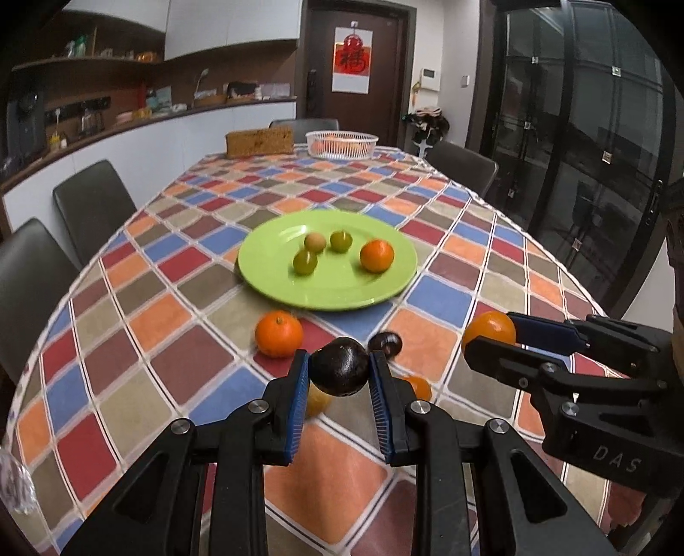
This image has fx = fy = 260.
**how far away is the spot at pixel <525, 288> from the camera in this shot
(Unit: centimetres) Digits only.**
31.8

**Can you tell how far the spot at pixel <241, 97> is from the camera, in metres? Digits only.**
1.565

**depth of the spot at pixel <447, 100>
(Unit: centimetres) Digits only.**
176.3

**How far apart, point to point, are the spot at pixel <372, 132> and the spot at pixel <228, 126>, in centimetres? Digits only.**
130.6

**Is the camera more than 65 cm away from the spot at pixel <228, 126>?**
yes

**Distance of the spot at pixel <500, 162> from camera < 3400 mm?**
yes

